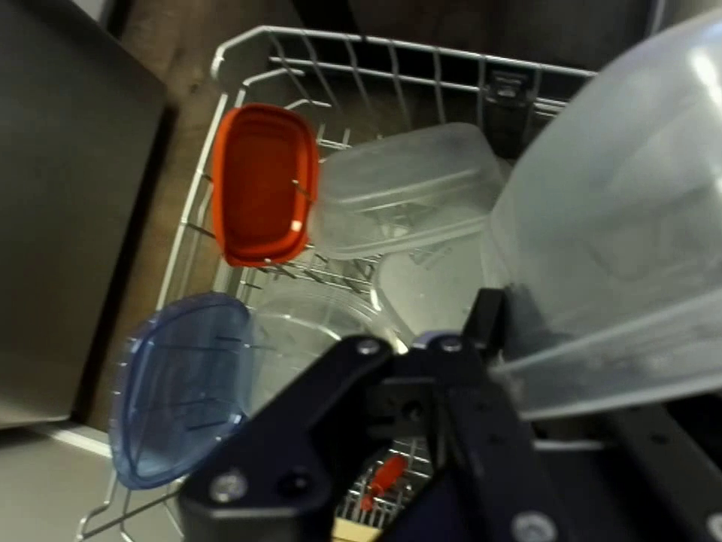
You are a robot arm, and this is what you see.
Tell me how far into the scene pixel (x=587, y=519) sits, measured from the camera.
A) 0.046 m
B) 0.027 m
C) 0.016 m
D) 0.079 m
D) 0.079 m
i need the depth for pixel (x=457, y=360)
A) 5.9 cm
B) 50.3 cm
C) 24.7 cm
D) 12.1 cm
D) 12.1 cm
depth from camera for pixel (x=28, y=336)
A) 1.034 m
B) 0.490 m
A) 1.034 m
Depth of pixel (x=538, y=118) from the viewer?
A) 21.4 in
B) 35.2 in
A) 21.4 in
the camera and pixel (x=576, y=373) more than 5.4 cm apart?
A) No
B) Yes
B) Yes
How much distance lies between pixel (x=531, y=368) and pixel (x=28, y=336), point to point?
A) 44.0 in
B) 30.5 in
A) 44.0 in
